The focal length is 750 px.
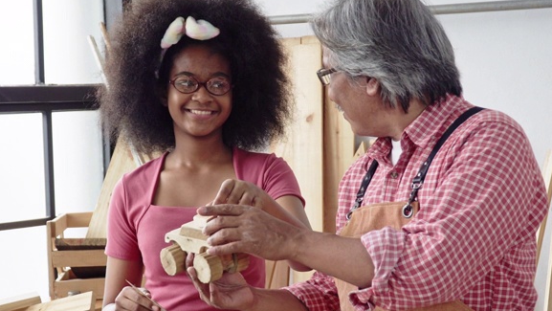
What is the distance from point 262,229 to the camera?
1.30 m

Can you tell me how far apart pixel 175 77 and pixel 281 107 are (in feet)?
1.33

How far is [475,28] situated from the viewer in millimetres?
2957

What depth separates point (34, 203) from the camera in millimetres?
3005

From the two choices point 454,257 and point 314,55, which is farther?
point 314,55

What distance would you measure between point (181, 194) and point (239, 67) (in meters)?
0.37

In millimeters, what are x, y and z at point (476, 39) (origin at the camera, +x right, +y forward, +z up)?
(792, 2959, 456)

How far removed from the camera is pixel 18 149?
2930mm

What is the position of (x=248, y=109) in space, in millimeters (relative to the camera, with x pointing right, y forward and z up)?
(-77, 2069, 127)

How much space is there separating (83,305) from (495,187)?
1380 millimetres

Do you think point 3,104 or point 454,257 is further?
point 3,104

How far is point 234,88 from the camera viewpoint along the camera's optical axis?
2030mm

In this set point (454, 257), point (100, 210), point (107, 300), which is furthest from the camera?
point (100, 210)

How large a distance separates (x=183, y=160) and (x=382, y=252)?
794mm

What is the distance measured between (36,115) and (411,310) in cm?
205

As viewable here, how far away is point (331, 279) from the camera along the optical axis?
1.73m

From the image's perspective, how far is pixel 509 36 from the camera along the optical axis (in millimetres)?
2897

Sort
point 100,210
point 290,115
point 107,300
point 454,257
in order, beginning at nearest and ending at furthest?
point 454,257 < point 107,300 < point 290,115 < point 100,210

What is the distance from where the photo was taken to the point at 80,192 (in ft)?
10.7

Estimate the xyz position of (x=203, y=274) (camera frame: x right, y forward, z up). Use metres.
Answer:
(-0.14, 1.42, -0.23)

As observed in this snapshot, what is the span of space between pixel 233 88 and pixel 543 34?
1411 millimetres

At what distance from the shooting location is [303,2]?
327cm

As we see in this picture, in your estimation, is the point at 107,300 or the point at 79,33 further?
the point at 79,33
